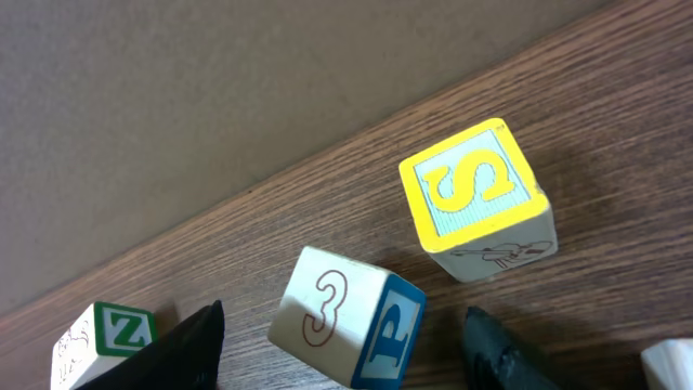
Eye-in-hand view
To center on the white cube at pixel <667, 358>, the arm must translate right.
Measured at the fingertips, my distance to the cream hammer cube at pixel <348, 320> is 1cm.
